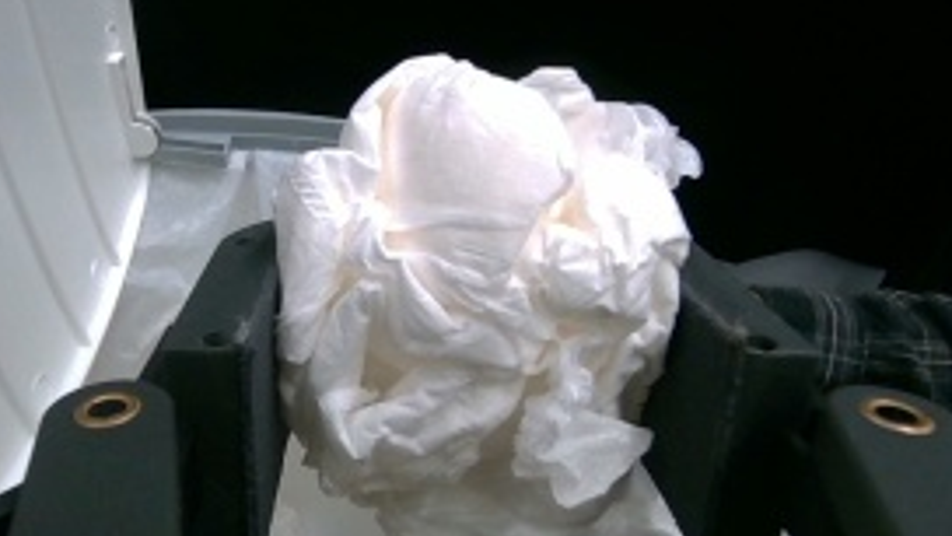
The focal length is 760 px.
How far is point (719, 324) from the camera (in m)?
0.080
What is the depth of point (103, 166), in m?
0.231
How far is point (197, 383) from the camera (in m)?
0.075
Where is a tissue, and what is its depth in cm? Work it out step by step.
Location: (484, 236)
Edge pixels: (286, 304), (671, 322)
Apparent span = √((671 - 286)² + (322 - 304)²) = 385 px
True span ≈ 4.4 cm
Distance from the camera = focal length · true span / apparent span = 760 · 4.4 / 385 = 8.7 cm
